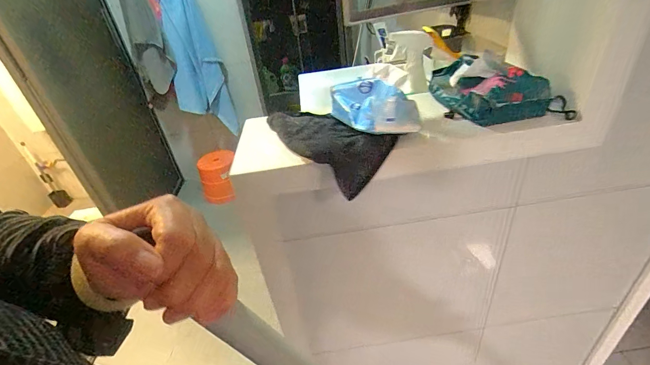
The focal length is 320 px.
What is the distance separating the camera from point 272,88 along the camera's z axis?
7.714ft

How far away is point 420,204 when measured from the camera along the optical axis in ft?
1.862

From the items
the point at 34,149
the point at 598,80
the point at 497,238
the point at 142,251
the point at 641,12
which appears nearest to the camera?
the point at 142,251

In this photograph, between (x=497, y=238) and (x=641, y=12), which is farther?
(x=497, y=238)

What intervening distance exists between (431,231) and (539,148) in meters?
0.238

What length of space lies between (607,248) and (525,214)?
0.262 m

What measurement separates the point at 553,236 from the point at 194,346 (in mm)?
1216

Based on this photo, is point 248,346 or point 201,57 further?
point 201,57

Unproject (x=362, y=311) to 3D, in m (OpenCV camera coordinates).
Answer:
(0.086, 0.295, 0.738)

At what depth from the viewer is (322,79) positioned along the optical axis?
4.565ft

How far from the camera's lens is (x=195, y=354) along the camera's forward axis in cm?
120.0

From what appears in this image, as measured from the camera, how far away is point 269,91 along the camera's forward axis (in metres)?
2.362

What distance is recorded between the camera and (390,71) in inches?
19.84

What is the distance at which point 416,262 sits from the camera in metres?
0.693

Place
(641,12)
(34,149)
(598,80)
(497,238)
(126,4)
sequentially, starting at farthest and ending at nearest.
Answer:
(34,149) → (126,4) → (497,238) → (598,80) → (641,12)

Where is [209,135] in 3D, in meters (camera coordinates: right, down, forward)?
(-0.778, -0.319, 2.174)

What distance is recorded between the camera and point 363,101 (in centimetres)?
52.7

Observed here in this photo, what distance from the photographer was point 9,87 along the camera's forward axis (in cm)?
195.5

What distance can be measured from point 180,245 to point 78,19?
6.862 ft

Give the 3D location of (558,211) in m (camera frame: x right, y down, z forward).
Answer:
(0.458, 0.057, 0.633)

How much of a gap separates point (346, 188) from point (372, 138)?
0.087 meters

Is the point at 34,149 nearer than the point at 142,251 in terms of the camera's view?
No

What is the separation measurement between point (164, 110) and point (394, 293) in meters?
1.925
